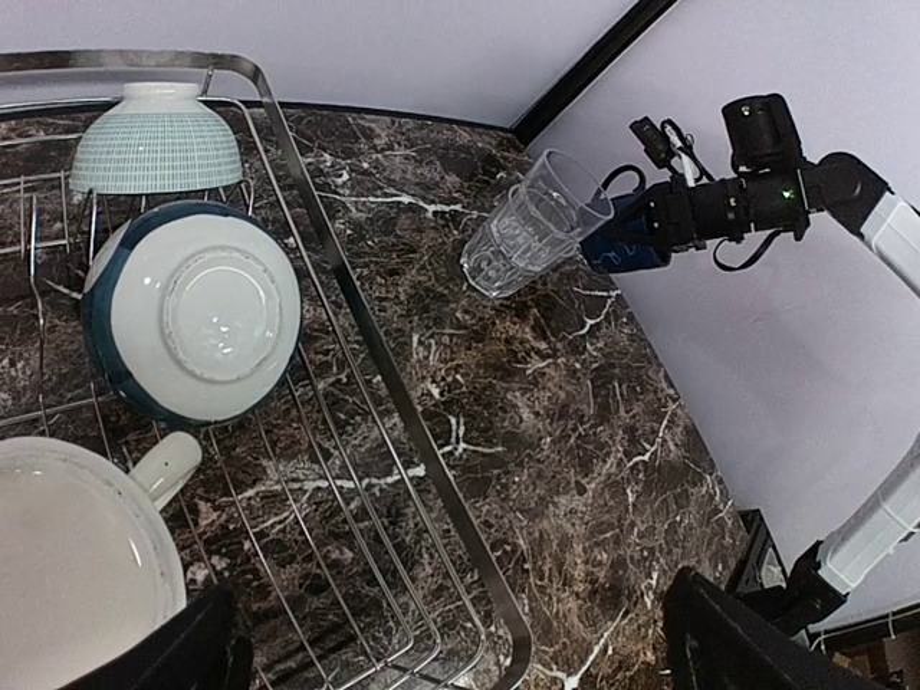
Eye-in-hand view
**The white patterned bowl seen at [158, 143] needs to end up where the rack seen at [321, 503] is; how far left/right, up/down and forward/back should it go by the camera's axes? No need to be exact.**
right: 7 centimeters, down: 20 centimeters and forward: 8 centimeters

**The mug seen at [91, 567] moves left: farther from gripper? Answer yes or no.**
yes

**Against the white patterned bowl seen at [158, 143], is the mug nearer to or farther from the camera? Reply closer or farther.**
closer

**In the image, going from the mug to the white patterned bowl seen at [158, 143], is the direction up or down?**
up

